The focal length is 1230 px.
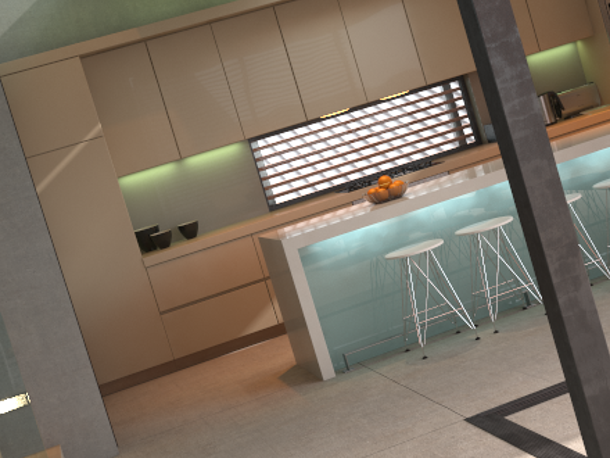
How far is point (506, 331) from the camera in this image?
24.0ft

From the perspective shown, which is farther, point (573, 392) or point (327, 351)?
point (327, 351)

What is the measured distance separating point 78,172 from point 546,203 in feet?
19.4

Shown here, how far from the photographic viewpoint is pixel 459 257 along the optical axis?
7.86 m

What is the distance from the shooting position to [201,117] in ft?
31.4

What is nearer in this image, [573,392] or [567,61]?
[573,392]

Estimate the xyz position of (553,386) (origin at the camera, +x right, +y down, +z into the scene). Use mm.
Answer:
(1194, 754, 5840)

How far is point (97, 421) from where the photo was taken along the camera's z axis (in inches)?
284

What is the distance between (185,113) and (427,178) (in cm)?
198

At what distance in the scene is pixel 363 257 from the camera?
7.72 m

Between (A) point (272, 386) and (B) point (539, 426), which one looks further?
(A) point (272, 386)

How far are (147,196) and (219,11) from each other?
5.29ft

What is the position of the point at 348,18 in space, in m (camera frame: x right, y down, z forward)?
(0.35, -1.69, 9.82)

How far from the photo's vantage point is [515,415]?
565 centimetres

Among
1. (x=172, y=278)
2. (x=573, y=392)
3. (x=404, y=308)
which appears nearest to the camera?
(x=573, y=392)

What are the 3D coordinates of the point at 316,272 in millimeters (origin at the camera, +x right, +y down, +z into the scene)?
(76, 271, 7655)

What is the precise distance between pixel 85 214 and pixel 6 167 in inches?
84.0

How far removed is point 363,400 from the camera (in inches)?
265

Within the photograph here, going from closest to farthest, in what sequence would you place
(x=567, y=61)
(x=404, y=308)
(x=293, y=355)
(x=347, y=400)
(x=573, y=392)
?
(x=573, y=392), (x=347, y=400), (x=404, y=308), (x=293, y=355), (x=567, y=61)

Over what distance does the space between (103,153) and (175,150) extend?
604 millimetres

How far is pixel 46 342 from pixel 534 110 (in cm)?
416

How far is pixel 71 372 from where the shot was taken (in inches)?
283

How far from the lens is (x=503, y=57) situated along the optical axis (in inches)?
148
